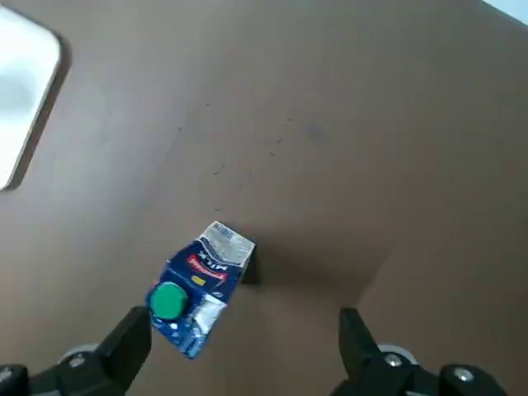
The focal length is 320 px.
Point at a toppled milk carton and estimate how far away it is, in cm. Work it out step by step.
Location: (191, 293)
Edge pixels: (165, 267), (227, 303)
Apparent size = √((227 - 165)² + (303 - 267)²) = 72 px
True size ≈ 6.8 cm
Depth = focal length · true size / apparent size = 320 · 6.8 / 72 = 30.2 cm
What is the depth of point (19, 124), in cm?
48.8
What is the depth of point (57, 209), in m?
0.502
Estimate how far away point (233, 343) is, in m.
0.499
